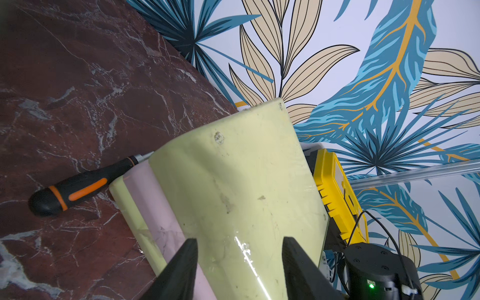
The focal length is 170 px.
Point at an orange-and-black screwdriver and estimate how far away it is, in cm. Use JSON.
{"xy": [54, 199], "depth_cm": 19.3}
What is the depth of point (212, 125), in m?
0.131
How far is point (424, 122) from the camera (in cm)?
51.3
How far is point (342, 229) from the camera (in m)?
0.556
